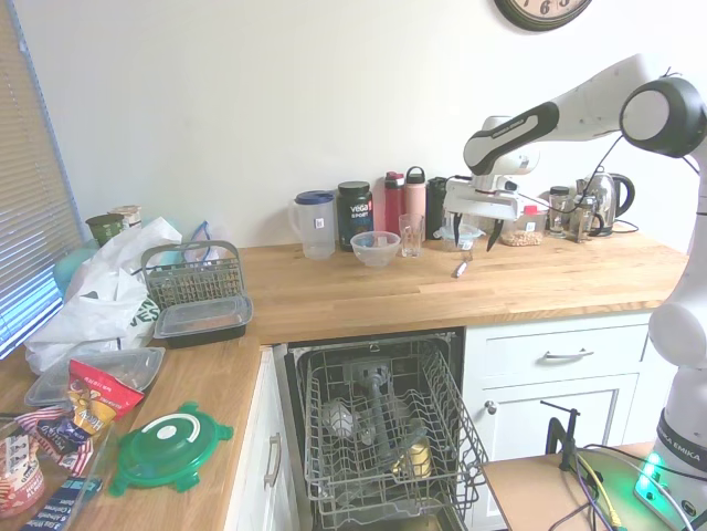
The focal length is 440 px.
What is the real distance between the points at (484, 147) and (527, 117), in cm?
11.6
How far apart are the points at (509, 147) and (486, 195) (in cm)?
23.2
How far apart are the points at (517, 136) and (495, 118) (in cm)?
19.8
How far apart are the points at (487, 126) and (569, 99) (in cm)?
27.4
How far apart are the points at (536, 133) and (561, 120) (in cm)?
4.9
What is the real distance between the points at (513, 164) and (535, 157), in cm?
5.7
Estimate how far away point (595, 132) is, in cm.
80.2
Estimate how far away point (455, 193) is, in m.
1.155
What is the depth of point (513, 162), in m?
0.987
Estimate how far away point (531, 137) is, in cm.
86.0
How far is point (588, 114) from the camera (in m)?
0.783
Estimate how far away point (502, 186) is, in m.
1.108
